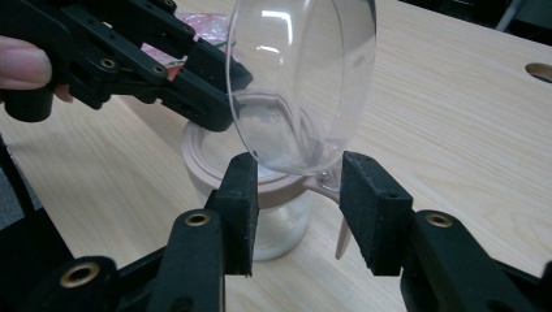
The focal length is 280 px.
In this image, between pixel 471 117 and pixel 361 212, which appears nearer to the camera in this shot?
pixel 361 212

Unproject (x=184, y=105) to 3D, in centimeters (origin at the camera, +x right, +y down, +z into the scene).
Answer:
(-4.8, -2.6, 15.0)

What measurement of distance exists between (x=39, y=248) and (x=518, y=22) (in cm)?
193.0

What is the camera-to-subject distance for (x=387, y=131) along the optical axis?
0.954 feet

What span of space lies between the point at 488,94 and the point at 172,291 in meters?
0.41

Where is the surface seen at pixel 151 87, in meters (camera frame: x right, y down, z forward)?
(-0.061, -0.033, 0.139)

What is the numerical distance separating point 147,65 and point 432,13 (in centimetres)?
51.6

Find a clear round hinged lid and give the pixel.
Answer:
(306, 83)

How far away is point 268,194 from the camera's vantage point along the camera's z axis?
5.12 inches

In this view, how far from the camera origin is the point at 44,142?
278 millimetres

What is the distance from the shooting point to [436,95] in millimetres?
331

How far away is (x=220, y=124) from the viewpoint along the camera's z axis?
158mm

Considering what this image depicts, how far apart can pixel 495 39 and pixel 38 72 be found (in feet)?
1.79

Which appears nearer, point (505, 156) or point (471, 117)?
point (505, 156)

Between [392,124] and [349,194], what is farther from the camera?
[392,124]

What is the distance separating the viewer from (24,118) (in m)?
0.18

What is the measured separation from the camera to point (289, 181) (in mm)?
128

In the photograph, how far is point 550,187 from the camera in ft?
0.81
